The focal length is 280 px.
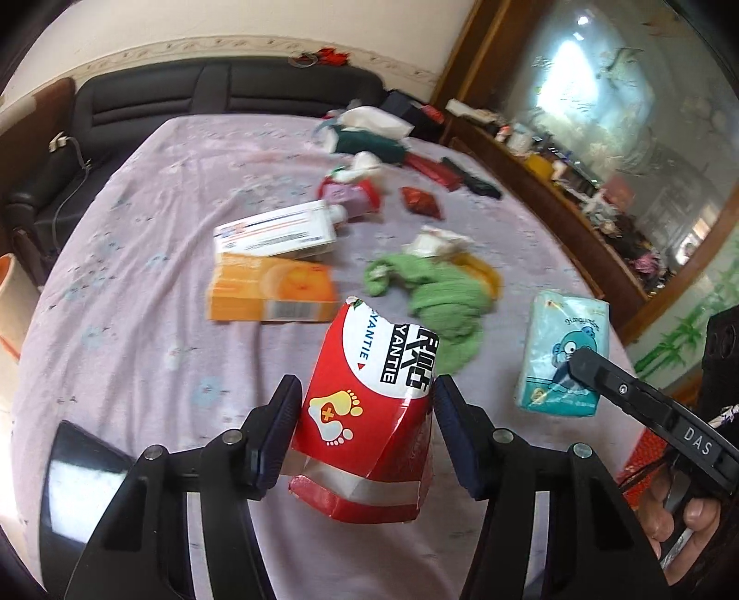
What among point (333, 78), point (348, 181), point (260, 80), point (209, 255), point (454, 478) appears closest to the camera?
point (454, 478)

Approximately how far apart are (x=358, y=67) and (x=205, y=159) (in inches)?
56.92

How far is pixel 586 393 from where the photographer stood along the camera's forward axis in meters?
0.129

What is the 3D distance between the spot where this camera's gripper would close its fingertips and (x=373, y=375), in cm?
2.6

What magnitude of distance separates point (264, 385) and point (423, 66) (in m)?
1.956

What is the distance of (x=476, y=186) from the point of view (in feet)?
1.886

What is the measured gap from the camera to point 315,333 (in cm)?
23.5

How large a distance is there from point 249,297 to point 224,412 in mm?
88

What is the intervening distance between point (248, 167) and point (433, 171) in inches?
14.46

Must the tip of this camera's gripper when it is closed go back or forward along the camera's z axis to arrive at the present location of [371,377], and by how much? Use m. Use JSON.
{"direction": "back", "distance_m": 0.024}

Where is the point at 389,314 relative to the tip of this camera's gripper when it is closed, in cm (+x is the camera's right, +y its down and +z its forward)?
(2.1, -2.8, 14.4)

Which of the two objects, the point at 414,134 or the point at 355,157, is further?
the point at 414,134

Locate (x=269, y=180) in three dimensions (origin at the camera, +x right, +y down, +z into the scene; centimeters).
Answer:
(-14.2, -18.3, 36.3)

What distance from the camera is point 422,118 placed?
1.139 m

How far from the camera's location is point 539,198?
74.4cm

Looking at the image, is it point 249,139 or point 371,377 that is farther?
point 249,139

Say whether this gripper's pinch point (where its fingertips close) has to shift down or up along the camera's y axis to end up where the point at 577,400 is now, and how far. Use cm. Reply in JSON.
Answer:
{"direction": "down", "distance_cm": 2.2}

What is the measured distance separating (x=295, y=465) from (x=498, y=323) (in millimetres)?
290

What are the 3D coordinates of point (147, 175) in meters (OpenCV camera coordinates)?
(-0.331, -0.198, 0.295)

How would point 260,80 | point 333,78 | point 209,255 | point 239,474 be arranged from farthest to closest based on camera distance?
1. point 333,78
2. point 260,80
3. point 209,255
4. point 239,474

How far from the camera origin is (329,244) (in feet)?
0.858

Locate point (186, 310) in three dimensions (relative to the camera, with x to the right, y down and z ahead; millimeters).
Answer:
(-153, 3, 205)

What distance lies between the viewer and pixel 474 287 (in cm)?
24.8

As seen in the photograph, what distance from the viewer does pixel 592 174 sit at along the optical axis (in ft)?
2.230

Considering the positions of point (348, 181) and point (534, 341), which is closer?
point (534, 341)

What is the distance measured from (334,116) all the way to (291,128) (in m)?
0.797

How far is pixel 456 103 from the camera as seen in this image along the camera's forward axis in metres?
1.045
